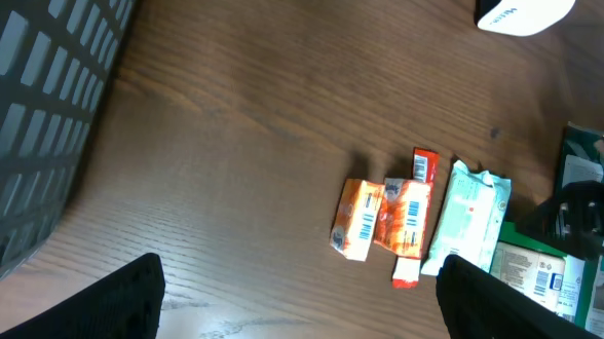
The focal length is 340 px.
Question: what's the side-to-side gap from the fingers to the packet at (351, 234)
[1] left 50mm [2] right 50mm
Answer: 2

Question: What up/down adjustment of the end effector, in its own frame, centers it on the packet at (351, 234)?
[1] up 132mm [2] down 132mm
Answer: 2

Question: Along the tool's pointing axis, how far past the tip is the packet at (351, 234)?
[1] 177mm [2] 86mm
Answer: 1

